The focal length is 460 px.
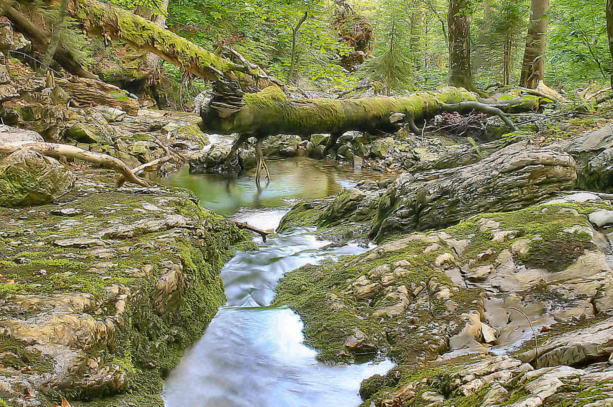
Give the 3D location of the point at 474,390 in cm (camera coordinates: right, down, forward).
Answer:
(87, 97, 242)

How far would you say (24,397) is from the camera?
2341 mm

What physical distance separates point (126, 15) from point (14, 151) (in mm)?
7450

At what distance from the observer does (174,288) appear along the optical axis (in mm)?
3997

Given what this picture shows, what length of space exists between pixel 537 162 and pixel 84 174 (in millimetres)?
6926

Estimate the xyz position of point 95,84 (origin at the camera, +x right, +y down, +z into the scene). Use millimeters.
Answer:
(-6726, -3791, 14456)

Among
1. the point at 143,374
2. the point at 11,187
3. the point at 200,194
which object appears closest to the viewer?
the point at 143,374

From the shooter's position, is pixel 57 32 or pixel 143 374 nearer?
pixel 143 374

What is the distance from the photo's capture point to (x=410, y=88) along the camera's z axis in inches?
848

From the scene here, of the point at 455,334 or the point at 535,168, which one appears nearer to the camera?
the point at 455,334

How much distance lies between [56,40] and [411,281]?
36.7 ft

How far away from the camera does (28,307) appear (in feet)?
9.61

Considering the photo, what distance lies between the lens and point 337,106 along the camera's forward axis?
34.0 feet

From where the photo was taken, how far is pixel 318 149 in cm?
1663

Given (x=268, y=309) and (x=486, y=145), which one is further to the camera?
(x=486, y=145)

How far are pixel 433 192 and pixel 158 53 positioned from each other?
29.6 ft

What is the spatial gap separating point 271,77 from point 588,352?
9.90 m

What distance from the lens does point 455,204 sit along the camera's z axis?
19.5ft

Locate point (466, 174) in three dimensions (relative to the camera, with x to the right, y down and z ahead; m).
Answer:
(2.16, -0.40, 6.31)

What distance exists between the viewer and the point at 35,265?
12.0ft

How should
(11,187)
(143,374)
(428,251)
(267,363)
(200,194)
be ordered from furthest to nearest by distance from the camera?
1. (200,194)
2. (11,187)
3. (428,251)
4. (267,363)
5. (143,374)

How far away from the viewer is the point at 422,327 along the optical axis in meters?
3.68

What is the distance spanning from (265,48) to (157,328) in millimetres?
18892
